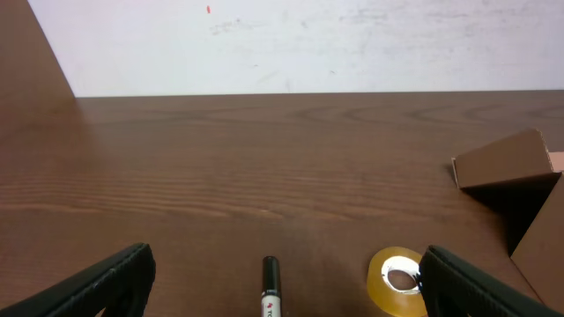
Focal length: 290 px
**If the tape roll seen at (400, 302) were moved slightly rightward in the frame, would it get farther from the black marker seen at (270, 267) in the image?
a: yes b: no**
a

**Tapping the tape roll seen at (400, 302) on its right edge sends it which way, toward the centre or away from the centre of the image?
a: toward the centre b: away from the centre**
a

